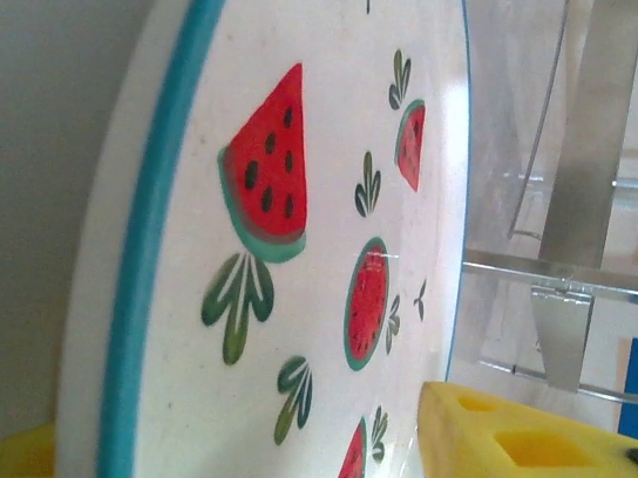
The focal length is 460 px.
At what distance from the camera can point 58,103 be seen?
68 millimetres

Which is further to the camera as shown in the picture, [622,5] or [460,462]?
[622,5]

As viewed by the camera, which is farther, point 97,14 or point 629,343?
point 629,343

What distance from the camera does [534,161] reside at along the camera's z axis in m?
0.317

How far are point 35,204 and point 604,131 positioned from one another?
0.311m

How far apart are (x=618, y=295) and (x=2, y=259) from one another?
26.4cm

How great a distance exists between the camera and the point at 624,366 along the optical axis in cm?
68.9

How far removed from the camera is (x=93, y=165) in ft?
0.245

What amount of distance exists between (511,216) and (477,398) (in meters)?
0.249

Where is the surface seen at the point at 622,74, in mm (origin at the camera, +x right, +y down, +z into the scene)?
(190, -103, 294)

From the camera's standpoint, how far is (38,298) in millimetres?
70

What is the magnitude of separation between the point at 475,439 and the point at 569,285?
8.23 inches

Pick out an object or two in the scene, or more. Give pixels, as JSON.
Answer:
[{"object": "plate", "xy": [309, 246]}]

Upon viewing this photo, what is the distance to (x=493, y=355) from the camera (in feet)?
1.467

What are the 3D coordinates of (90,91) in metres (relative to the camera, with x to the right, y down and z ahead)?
(-0.037, -0.024, 0.072)

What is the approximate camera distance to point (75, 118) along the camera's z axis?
7.1cm

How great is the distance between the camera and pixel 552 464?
7.2 cm

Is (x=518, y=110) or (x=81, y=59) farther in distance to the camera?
(x=518, y=110)
